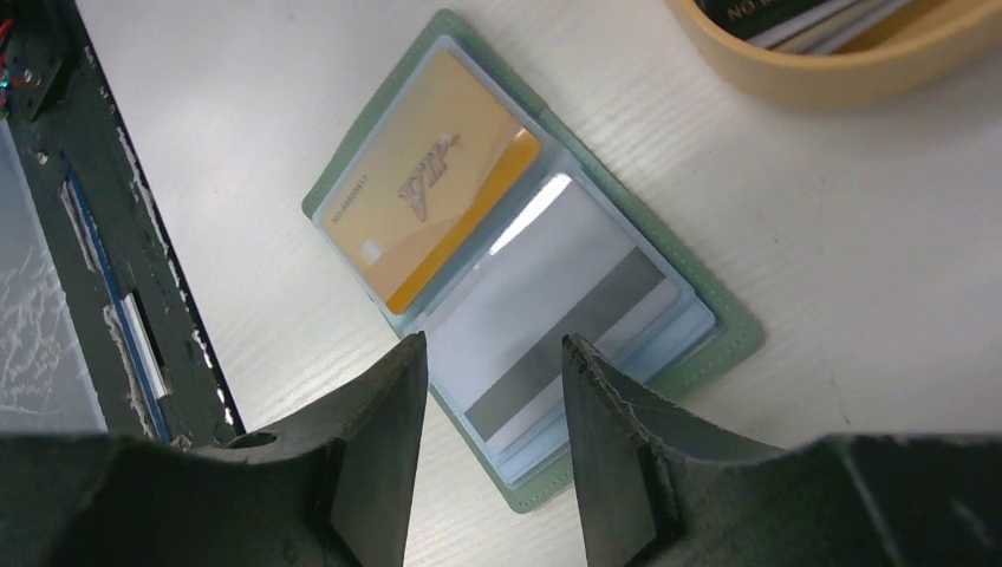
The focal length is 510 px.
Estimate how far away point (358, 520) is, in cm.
7.8
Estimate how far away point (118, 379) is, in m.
0.313
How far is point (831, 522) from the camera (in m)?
0.035
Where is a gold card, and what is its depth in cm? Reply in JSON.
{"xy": [450, 152], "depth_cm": 18.0}
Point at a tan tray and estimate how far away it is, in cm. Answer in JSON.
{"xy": [941, 30], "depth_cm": 9.2}
